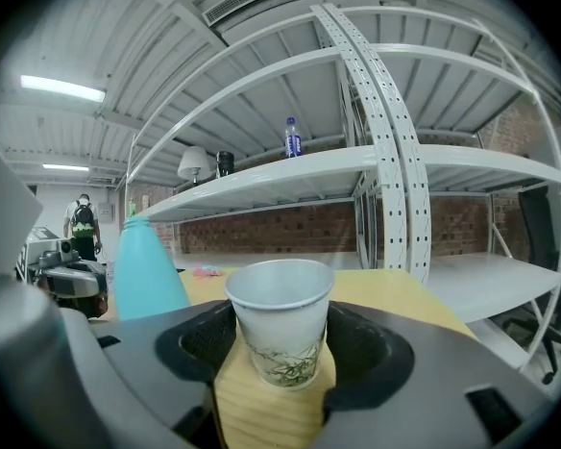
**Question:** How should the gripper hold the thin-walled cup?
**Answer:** Gently by its sides, kept upright.

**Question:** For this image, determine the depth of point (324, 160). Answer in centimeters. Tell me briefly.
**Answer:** Point (324, 160) sits about 31.9 cm away.

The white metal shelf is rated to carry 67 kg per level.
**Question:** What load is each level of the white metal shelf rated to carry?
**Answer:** Each level is rated to carry 67 kg.

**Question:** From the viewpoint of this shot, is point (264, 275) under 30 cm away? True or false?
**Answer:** True

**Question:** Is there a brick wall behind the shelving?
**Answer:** Yes, a brick wall is visible behind the shelves.

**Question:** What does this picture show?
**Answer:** A gripper holds a pale cup over a yellowish tabletop, with white metal shelving, a brick wall and a person wearing a backpack in the background.

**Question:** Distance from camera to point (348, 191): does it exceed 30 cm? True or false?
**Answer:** True

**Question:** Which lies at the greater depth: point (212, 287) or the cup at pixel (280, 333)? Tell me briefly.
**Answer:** Point (212, 287) lies farther out.

